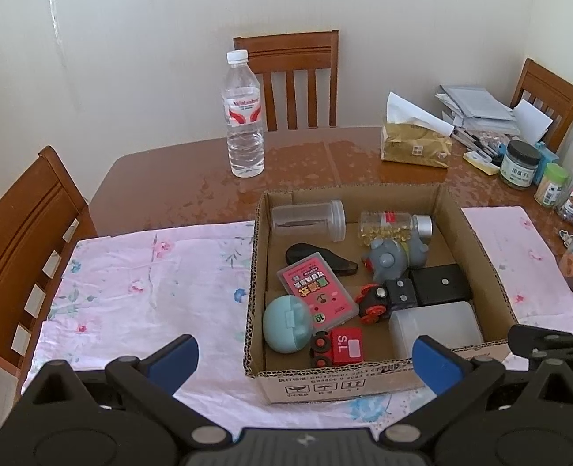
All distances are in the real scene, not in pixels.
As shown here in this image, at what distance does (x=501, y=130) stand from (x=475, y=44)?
462 millimetres

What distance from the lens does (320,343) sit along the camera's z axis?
28.6cm

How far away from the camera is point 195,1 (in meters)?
0.975

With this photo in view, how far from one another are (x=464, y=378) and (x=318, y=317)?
0.256m

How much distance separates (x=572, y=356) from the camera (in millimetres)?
84

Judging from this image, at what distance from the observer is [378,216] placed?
389 millimetres

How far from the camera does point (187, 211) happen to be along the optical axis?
0.517 m

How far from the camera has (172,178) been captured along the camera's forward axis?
1.955 ft

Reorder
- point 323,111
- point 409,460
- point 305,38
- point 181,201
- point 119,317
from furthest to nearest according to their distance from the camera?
point 323,111 > point 305,38 > point 181,201 > point 119,317 > point 409,460

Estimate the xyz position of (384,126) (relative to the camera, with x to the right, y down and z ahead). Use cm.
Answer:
(18.1, -20.1, 57.5)

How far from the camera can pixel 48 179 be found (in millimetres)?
498

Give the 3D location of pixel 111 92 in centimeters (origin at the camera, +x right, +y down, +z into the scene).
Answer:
(-74.2, -60.4, 116.4)

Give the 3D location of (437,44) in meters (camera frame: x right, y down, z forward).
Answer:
(0.615, -0.811, 1.117)

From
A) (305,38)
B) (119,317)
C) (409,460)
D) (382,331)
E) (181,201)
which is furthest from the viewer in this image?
(305,38)

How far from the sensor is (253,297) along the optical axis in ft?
0.987

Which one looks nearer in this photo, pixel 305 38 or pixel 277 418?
pixel 277 418

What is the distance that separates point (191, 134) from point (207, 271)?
1086mm

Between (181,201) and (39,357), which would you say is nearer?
(39,357)

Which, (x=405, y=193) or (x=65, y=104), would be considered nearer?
(x=405, y=193)

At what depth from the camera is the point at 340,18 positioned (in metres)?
1.057

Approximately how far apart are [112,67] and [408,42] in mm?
1206

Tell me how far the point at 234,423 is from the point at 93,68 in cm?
141.0

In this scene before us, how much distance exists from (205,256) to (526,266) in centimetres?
45.9
